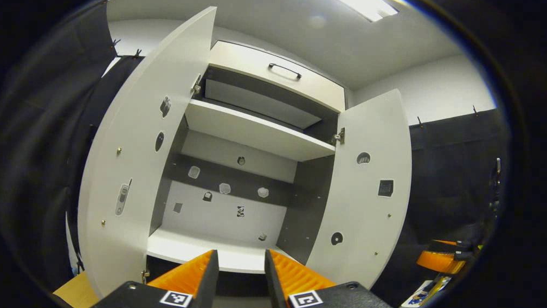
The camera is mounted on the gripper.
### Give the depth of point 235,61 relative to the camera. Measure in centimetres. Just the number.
27.4

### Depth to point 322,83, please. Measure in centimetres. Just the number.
33.3

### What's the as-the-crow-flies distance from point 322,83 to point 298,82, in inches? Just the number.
2.4

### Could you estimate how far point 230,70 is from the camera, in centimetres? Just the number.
27.3

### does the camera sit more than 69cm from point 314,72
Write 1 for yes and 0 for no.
0

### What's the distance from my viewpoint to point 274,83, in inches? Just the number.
11.7

